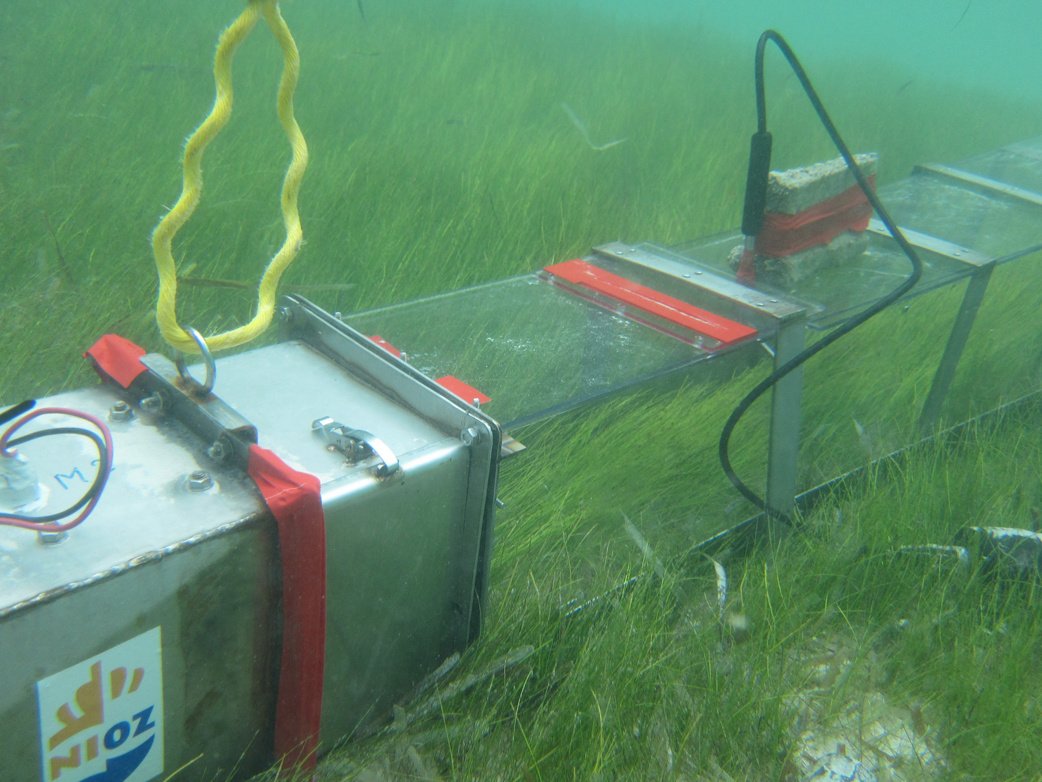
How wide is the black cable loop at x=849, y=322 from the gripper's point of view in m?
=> 0.30 meters.
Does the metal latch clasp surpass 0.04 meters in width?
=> Nope.
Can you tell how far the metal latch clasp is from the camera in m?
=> 0.90 meters.
